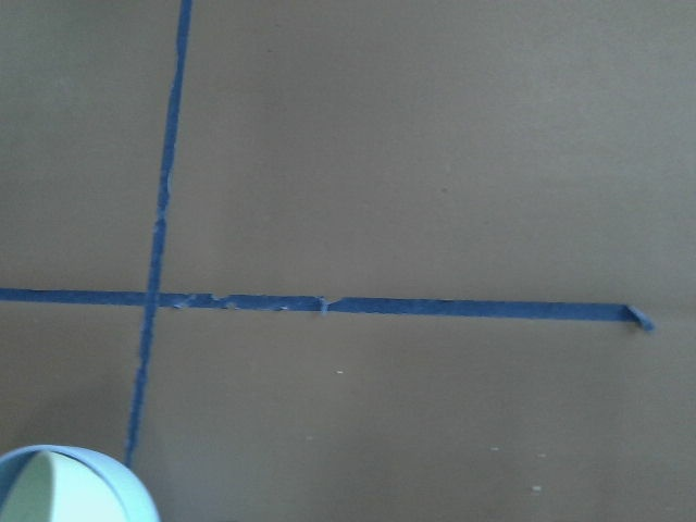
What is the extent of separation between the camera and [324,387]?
318 millimetres

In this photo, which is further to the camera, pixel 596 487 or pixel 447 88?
pixel 447 88

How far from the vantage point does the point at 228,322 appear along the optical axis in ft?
1.118

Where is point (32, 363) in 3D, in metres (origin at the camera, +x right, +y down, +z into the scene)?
(-0.234, 0.077, 0.370)

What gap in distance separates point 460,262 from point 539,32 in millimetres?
161

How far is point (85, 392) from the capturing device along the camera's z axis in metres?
0.356

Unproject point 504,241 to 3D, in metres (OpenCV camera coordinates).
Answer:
(0.095, -0.011, 0.310)

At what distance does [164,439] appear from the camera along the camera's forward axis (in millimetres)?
336

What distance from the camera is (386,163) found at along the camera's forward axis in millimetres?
336

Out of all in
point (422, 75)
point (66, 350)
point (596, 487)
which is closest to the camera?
point (596, 487)

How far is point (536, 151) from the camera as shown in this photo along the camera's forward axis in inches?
12.40

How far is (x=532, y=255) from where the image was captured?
30.4cm

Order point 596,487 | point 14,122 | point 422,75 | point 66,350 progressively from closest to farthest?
point 596,487, point 422,75, point 66,350, point 14,122

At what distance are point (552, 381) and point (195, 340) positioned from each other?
0.230 m

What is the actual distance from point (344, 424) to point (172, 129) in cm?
24.8

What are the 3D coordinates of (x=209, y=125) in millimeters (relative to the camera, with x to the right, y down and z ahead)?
(-104, -99, 372)

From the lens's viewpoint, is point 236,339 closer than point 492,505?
No

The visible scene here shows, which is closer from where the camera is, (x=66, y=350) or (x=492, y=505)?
(x=492, y=505)

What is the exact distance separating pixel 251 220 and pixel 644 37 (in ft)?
0.912

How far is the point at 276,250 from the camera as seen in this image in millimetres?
342

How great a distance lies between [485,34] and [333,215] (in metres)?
0.159

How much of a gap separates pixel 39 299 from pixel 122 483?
0.173 m

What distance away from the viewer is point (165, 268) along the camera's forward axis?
36.0 centimetres
